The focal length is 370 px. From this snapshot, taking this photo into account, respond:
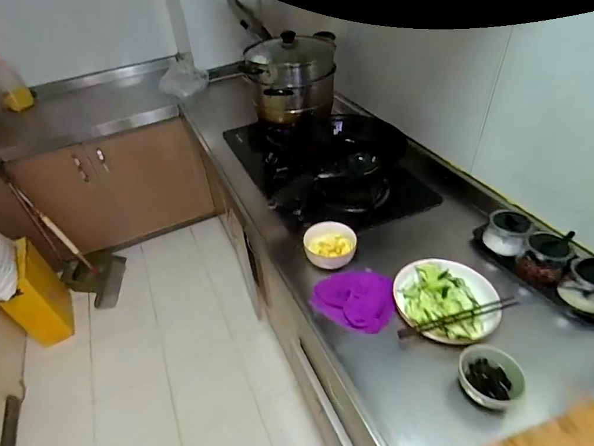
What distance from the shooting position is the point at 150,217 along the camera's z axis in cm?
208.3

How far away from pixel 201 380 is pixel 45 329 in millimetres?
761

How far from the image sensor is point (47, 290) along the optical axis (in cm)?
167.2

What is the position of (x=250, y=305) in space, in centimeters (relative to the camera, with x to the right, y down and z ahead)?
(-22.0, 38.6, 169.9)

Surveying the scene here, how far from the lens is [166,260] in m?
1.892

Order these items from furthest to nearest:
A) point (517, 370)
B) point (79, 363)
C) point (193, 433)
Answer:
point (79, 363) → point (193, 433) → point (517, 370)

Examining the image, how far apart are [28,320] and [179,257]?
0.701 m

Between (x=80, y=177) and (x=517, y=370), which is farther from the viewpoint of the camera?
(x=80, y=177)

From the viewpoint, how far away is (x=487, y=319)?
2.356ft

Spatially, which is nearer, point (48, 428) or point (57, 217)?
point (48, 428)

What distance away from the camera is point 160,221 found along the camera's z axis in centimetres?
212.2

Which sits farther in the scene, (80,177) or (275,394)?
(80,177)

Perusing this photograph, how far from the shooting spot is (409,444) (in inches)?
25.56

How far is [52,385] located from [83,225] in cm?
76.1

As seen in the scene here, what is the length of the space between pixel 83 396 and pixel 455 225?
61.28 inches

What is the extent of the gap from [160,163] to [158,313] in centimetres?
82.5

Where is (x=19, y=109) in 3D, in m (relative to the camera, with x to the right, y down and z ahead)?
(-1.471, -0.599, 1.865)

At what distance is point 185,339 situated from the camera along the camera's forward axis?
5.300ft

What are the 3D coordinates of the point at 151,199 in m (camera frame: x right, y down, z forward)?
(-0.833, -0.133, 2.052)

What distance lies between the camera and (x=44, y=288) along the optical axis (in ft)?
5.432

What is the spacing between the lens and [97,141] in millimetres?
1699

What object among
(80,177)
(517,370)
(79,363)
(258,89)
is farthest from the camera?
(80,177)

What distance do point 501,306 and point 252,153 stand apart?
0.955 meters
